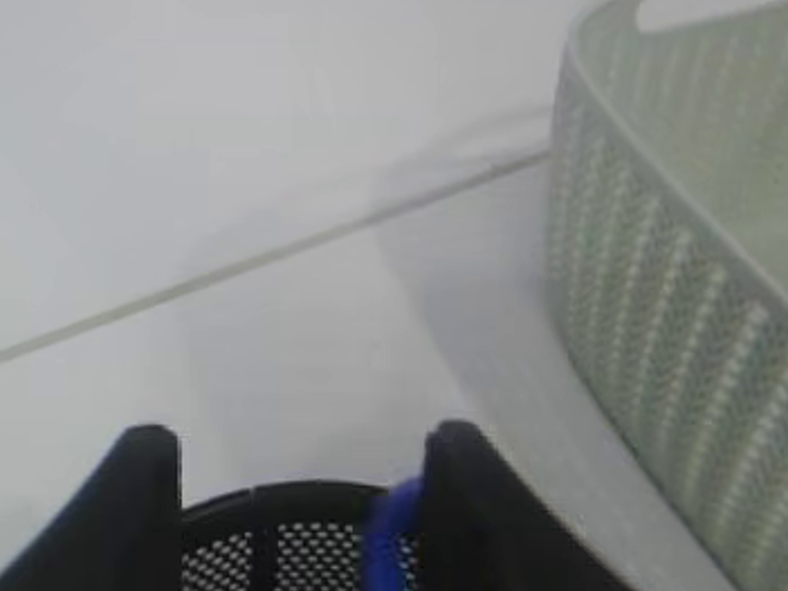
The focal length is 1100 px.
Prompt: In the left-right direction, how far is the pale green basket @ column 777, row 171 from the fingers?
Response: 15.3 cm right

Prompt: Would the pale green basket remain out ahead of the end effector after it moves 30 cm forward?
Response: no

